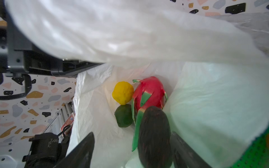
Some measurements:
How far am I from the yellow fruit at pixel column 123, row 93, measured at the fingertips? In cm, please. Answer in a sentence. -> The distance from the fingertips to the yellow fruit at pixel column 123, row 93 is 19.6cm.
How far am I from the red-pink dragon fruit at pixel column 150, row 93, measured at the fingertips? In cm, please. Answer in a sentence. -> The distance from the fingertips to the red-pink dragon fruit at pixel column 150, row 93 is 16.1cm.
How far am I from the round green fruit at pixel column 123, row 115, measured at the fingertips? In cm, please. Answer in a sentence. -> The distance from the fingertips to the round green fruit at pixel column 123, row 115 is 18.9cm.
